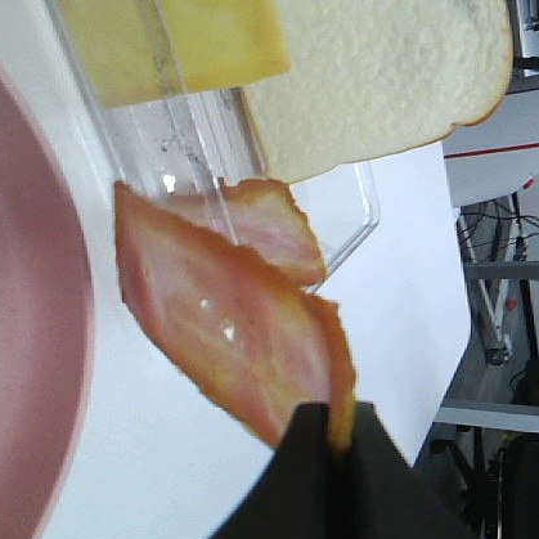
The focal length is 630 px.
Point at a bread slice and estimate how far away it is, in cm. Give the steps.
Location: (387, 73)
Opposite edges: (243, 91), (504, 91)
Size in pixels = 504 − 243 = 261 px
Physical size ≈ 12.6 cm
Depth = focal length × physical size / size in pixels = 630 × 12.6 / 261 = 30.4 cm
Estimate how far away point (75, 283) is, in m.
0.20
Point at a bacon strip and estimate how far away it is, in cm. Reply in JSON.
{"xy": [270, 224], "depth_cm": 22.4}
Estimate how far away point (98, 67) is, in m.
0.23
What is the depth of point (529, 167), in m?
1.71
